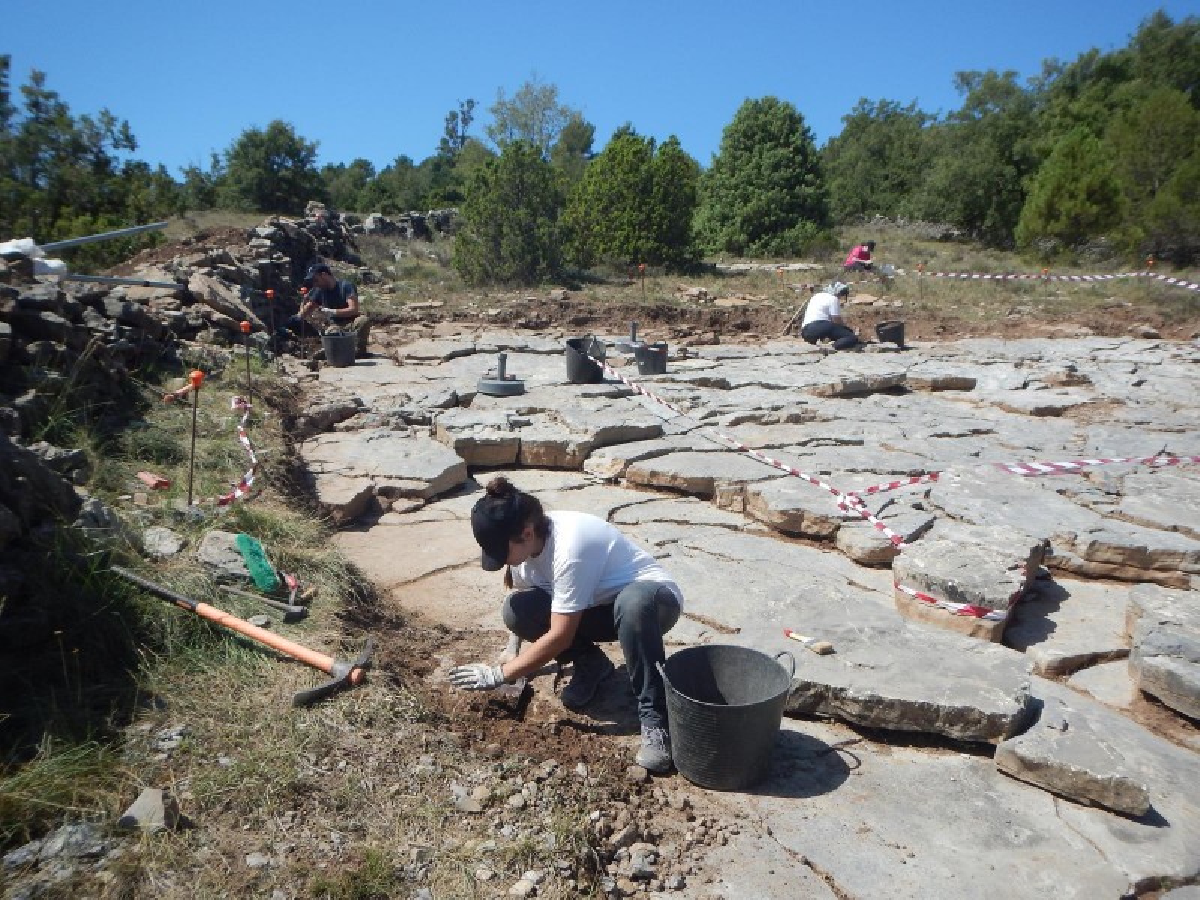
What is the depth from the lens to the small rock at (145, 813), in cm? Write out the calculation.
Edge pixels: (118, 819), (178, 818)
Real size across the view ~ 16.8 cm
Apparent size = sqrt((178 - 118)**2 + (819 - 818)**2) = 60 px
Focal length ~ 820 px
Distance = focal length * real size / apparent size = 820 * 16.8 / 60 = 229.6 cm
